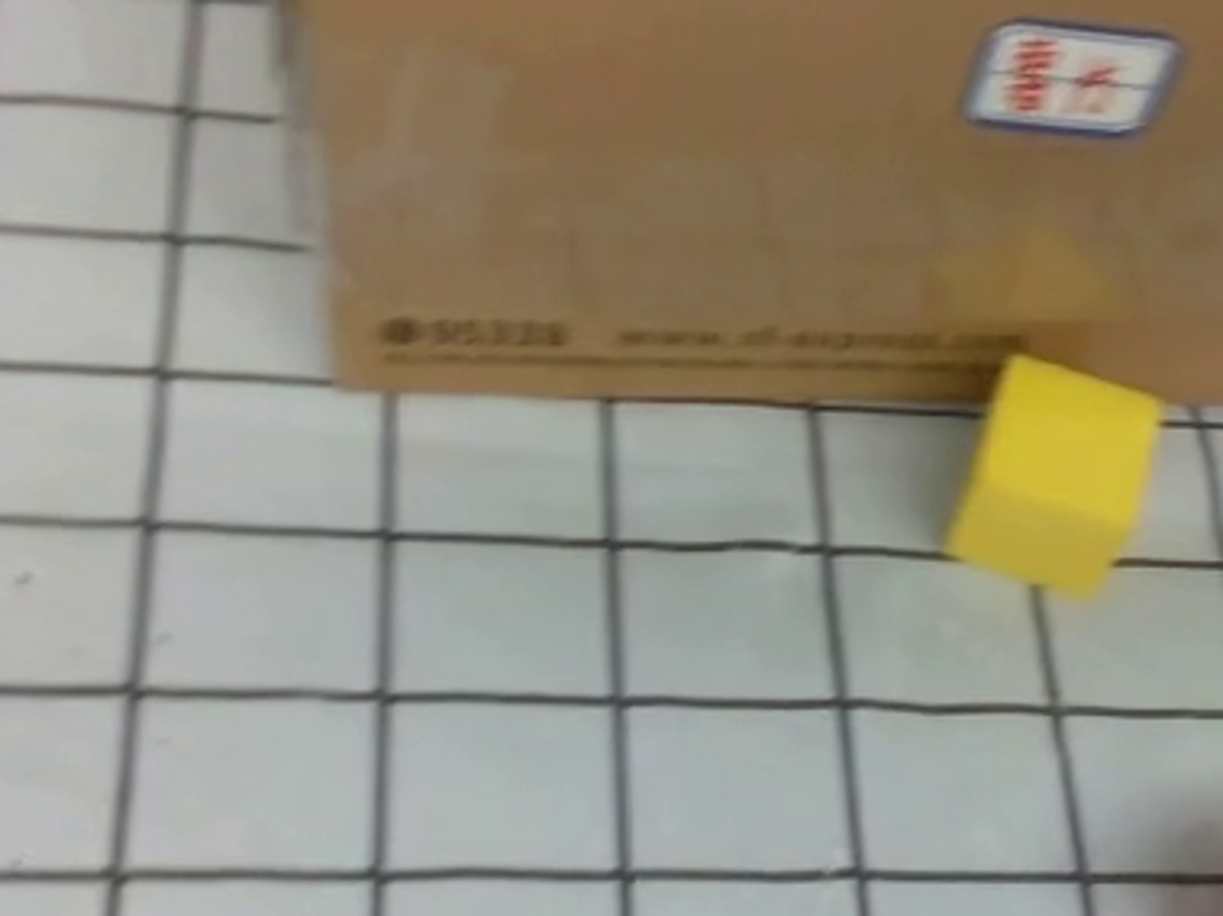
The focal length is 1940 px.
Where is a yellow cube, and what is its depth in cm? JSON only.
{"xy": [1069, 443], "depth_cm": 42.3}
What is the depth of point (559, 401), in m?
0.45
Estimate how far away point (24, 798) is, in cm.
37.8
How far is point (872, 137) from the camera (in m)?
0.38
